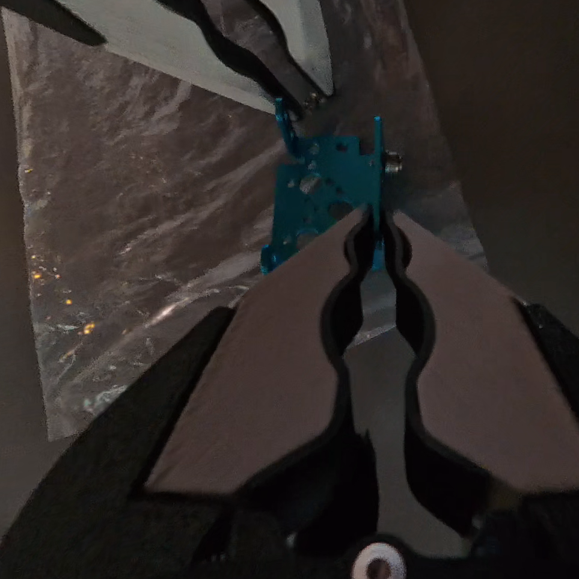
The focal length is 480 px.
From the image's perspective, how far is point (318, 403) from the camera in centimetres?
7.7

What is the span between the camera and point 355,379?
16.3 centimetres

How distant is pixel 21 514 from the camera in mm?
71

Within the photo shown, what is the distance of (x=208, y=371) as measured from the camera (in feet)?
0.28

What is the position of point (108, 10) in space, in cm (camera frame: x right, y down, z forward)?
(-4.5, -7.4, 13.5)

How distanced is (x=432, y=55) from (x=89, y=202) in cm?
14.9

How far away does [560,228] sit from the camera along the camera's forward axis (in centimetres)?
13.9

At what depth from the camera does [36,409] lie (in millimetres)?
216

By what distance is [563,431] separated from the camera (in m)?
0.07

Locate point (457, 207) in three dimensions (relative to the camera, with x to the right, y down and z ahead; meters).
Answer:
(0.058, -0.028, 0.154)

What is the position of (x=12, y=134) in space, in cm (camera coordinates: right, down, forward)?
(-11.7, -7.0, 23.9)

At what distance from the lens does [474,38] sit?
0.16 m

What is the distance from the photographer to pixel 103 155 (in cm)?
21.7
